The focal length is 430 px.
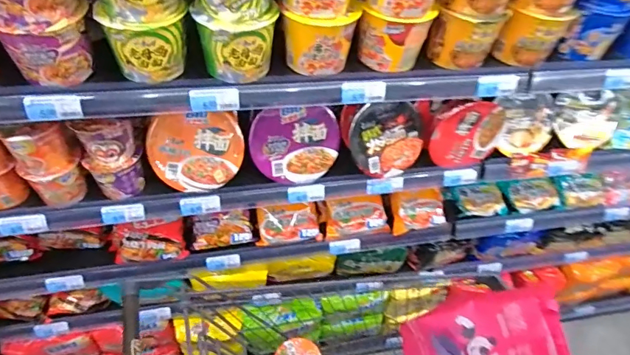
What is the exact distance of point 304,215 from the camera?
1068 mm

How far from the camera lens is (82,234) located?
3.398 ft

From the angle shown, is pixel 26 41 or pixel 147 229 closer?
pixel 26 41

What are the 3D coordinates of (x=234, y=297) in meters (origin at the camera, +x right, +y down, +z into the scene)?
(-0.210, 0.315, 1.134)

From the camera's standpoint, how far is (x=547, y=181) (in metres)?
1.20

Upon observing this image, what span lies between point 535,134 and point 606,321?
1218 mm

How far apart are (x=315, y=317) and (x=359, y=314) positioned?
0.487ft

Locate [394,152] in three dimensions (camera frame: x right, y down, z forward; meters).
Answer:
(0.171, -0.054, 0.927)

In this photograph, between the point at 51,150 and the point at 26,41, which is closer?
the point at 26,41

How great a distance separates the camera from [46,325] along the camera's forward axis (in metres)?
1.11

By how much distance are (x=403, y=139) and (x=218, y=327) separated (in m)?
0.69

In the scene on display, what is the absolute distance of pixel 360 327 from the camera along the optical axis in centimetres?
134.2

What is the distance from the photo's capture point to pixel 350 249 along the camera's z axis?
44.26 inches

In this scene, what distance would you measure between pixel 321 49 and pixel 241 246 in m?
0.56

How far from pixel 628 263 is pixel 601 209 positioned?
0.47 meters

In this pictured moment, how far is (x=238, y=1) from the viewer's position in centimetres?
62.0

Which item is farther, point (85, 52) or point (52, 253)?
point (52, 253)

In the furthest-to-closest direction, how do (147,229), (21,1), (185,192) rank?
(147,229)
(185,192)
(21,1)

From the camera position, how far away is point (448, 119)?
0.89m

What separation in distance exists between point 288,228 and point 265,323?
0.33 m

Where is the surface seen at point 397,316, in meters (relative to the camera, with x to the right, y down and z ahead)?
(0.259, 0.435, 1.357)

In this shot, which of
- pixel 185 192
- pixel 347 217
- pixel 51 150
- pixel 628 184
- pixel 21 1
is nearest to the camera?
pixel 21 1

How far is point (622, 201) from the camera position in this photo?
4.088 ft
